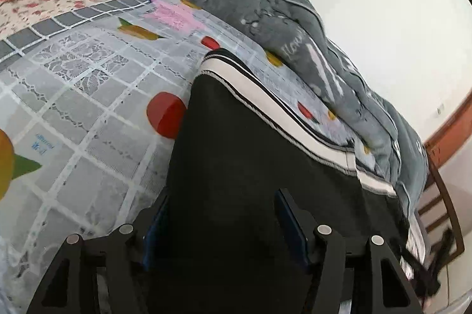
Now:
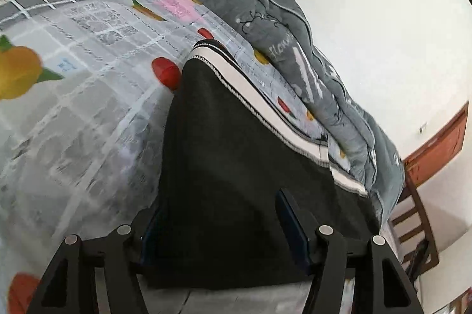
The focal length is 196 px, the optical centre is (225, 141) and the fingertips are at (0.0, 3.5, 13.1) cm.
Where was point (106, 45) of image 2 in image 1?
[87, 93]
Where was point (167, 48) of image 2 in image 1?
[167, 75]
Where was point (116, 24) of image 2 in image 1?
[100, 57]
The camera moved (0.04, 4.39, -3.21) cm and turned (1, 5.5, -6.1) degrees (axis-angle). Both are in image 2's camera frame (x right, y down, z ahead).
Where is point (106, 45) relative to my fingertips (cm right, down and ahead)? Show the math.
In image 1: (87, 93)
Lens distortion: too large to triangulate
Depth ≈ 13.8 cm
Right of the camera ≈ -10.9 cm
Down from the camera ≈ -8.8 cm
From the fingertips = (right, down, depth) − fingertips = (-10.9, -8.8, 13.8) − (0.0, 3.5, 13.1) = (-10.9, -12.3, 0.7) cm
Between the fingers? no
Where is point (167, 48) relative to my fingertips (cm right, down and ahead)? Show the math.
In image 1: (167, 75)
Lens distortion: too large to triangulate
Depth ≈ 21.2 cm
Right of the camera ≈ -7.1 cm
Down from the camera ≈ -11.4 cm
From the fingertips = (right, down, depth) − fingertips = (-7.1, -11.4, 21.2) − (0.0, 3.5, 13.1) = (-7.1, -14.9, 8.1) cm
Between the fingers? no
